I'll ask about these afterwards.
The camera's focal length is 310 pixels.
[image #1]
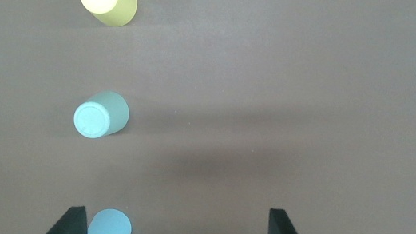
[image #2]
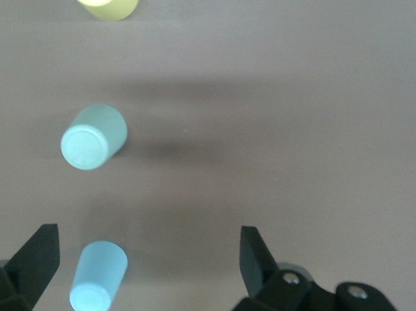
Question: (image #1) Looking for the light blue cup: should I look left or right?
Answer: Left.

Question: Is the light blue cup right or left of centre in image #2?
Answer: Left.

